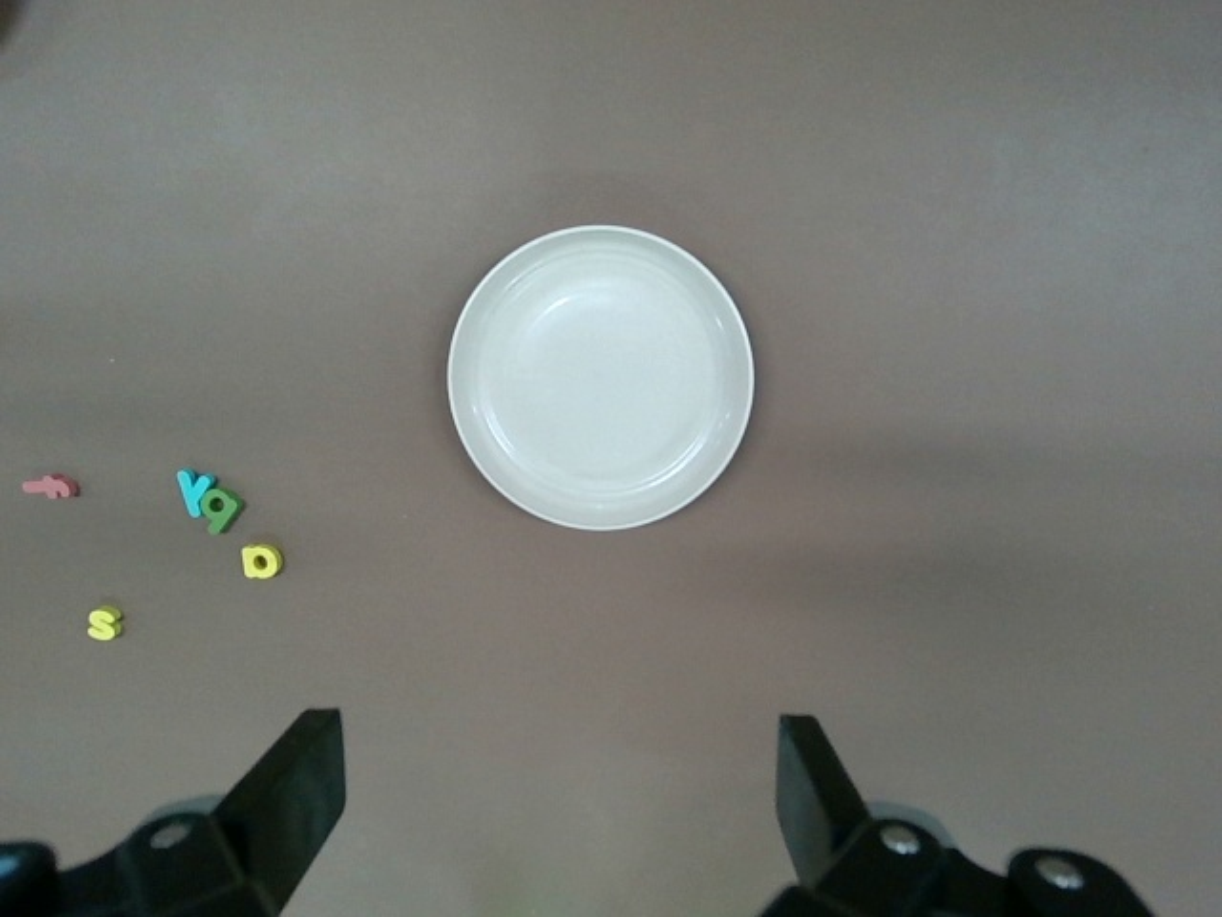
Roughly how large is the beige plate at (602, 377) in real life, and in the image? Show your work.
Physical span ≈ 19.9 cm
Opposite edges: (447, 378), (755, 378)
Span in pixels = 755 - 447 = 308 px
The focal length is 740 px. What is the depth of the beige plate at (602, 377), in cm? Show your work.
Distance = focal length × physical span / span in pixels = 740 × 19.9 / 308 = 47.8 cm
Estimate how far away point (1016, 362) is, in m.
0.492
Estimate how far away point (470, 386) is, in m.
0.491
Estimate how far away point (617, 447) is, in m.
0.510
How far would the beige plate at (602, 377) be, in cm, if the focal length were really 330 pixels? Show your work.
Distance = focal length × physical span / span in pixels = 330 × 19.9 / 308 = 21.3 cm
